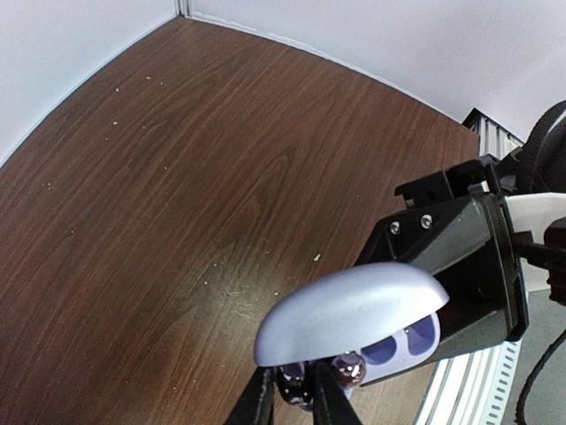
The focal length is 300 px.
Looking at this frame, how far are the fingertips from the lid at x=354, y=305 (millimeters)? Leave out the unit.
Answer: 39
